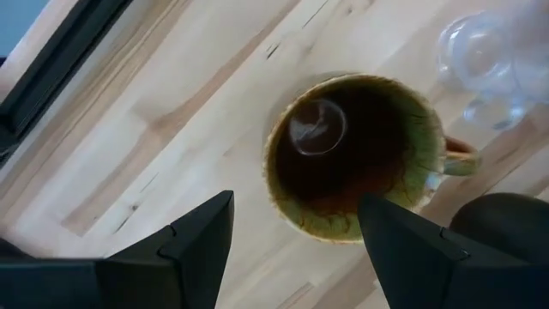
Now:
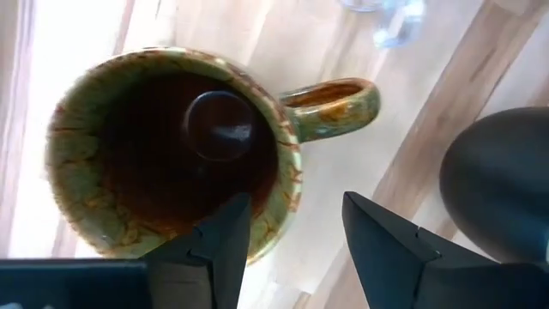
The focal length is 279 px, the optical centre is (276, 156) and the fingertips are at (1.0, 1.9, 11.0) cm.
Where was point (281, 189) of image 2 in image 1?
[403, 197]
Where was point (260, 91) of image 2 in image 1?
[441, 132]
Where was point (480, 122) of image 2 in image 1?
[492, 195]
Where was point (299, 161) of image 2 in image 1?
[437, 184]
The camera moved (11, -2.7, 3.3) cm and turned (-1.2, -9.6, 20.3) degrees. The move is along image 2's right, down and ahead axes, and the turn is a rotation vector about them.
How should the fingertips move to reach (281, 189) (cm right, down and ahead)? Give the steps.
Match in image 1: (403, 197)
Lens distortion: small
Without the rotation = (403, 197) rotated by (1.2, 9.6, -20.3) degrees = (470, 135)
Parallax in x = 470 − 281 = 189 px
Pixels from centre = 470 − 276 = 194 px
Depth = (focal length × move right − pixels from centre × move ahead) / parallax = (279 × 11 − 194 × 3.3) / 189 = (3069 − 640.2) / 189 = 2428.8 / 189 = 12.9 cm
Right of the camera = (x − centre x) × depth / focal length = (281 − 276) × 12.9 / 279 = 0.2 cm
Down from the camera = (y − centre y) × depth / focal length = (189 − 156) × 12.9 / 279 = 1.5 cm
Offset = (right, down, depth) − fingertips = (0.2, 1.5, 12.9) − (1.0, 1.9, 11.0) = (-0.8, -0.4, 1.9) cm
If I closed now, would that point be between the fingertips? no
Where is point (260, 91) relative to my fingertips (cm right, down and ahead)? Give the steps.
Match in image 1: (441, 132)
Lens distortion: small
Without the rotation = (441, 132) rotated by (1.2, 9.6, -20.3) degrees = (489, 51)
Parallax in x = 489 − 260 = 229 px
Pixels from centre = 489 − 276 = 213 px
Depth = (focal length × move right − pixels from centre × move ahead) / parallax = (279 × 11 − 213 × 3.3) / 229 = (3069 − 702.9) / 229 = 2366.1 / 229 = 10.3 cm
Right of the camera = (x − centre x) × depth / focal length = (260 − 276) × 10.3 / 279 = -0.6 cm
Down from the camera = (y − centre y) × depth / focal length = (91 − 156) × 10.3 / 279 = -2.4 cm
Offset = (right, down, depth) − fingertips = (-0.6, -2.4, 10.3) − (1.0, 1.9, 11.0) = (-1.6, -4.3, -0.7) cm
If I closed now, would that point be between the fingertips? no
